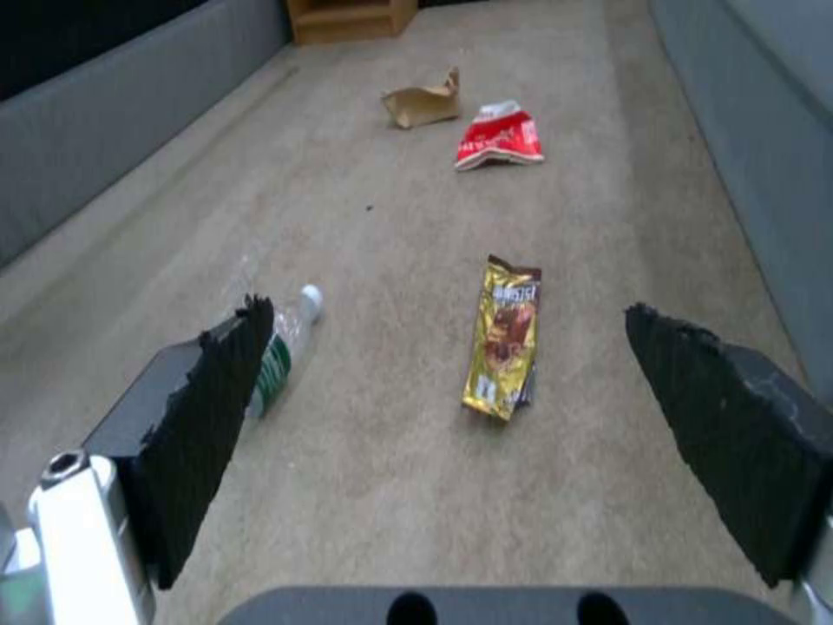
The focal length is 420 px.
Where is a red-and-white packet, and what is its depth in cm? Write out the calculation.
Position in the image: (501, 138)
Edges: (461, 138), (537, 130)
Size in pixels = √((537 - 461)² + (138 - 130)²) = 76 px
True size ≈ 14.2 cm
Distance from the camera = focal length · true size / size in pixels = 420 · 14.2 / 76 = 78.5 cm
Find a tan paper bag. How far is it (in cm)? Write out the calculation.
Position in the image: (423, 103)
Edges: (389, 118), (458, 91)
Size in pixels = √((458 - 389)² + (118 - 91)²) = 74 px
True size ≈ 15.8 cm
Distance from the camera = focal length · true size / size in pixels = 420 · 15.8 / 74 = 89.7 cm
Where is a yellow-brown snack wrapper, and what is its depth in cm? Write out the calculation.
Position in the image: (506, 336)
Edges: (474, 333), (536, 344)
Size in pixels = √((536 - 474)² + (344 - 333)²) = 63 px
True size ≈ 7.3 cm
Distance from the camera = focal length · true size / size in pixels = 420 · 7.3 / 63 = 48.7 cm
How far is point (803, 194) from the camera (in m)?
0.428
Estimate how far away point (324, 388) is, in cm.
50.4
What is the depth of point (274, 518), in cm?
40.8
